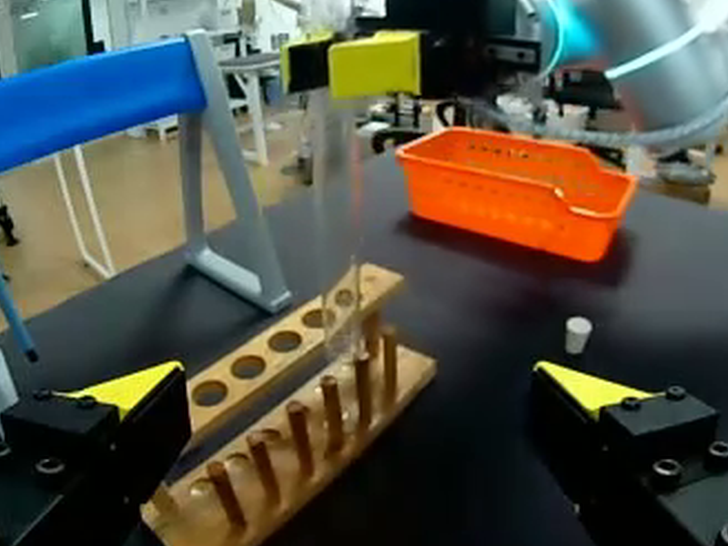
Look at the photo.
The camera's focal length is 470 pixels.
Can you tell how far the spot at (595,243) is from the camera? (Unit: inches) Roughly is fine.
19 inches
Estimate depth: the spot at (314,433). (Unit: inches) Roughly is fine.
12 inches
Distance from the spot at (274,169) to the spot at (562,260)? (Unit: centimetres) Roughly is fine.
289 centimetres
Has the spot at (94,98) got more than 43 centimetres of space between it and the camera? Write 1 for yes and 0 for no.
0
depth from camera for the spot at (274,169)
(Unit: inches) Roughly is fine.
125 inches
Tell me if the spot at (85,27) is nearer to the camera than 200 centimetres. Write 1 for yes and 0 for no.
0
